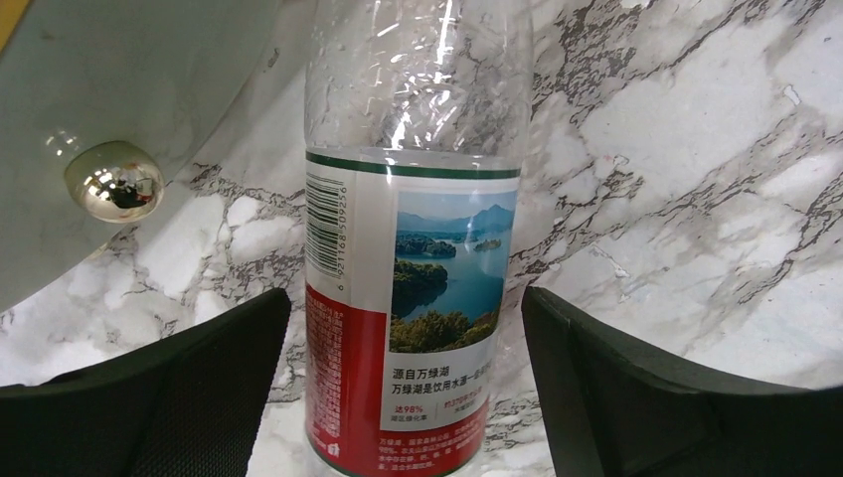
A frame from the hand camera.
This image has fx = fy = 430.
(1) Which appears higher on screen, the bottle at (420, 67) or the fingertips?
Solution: the bottle at (420, 67)
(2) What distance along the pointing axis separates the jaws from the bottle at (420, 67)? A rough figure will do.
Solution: 0.07 m
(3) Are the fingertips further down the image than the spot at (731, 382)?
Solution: no
